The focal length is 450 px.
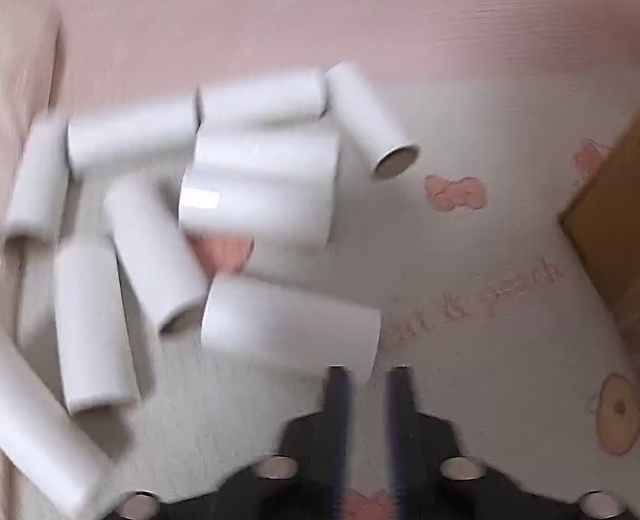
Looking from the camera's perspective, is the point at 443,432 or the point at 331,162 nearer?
the point at 443,432

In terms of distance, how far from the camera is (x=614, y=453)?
231 millimetres

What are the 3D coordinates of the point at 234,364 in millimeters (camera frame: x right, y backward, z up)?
(-48, -242, -57)

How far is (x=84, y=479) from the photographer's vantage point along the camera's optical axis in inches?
6.98

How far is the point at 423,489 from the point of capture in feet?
0.241

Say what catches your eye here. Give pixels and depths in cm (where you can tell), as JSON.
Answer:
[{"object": "cartoon-print bedspread", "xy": [501, 247]}, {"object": "white tubes", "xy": [206, 218], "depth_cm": 27.1}]

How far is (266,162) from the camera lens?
0.297 m

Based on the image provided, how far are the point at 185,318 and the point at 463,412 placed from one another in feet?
0.564

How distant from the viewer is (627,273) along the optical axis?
25.2cm

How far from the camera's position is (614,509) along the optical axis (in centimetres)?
5.7

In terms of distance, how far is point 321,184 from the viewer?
0.293m

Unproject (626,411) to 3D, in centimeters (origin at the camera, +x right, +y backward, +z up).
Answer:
(20.7, -24.5, -10.5)

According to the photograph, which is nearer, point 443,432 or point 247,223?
point 443,432

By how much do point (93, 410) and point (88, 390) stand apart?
33 millimetres

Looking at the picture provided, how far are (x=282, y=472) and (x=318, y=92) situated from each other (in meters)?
0.311

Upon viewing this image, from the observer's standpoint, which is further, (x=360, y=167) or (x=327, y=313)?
(x=360, y=167)

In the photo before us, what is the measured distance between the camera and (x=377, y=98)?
0.346 meters

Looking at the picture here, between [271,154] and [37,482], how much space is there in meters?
0.244
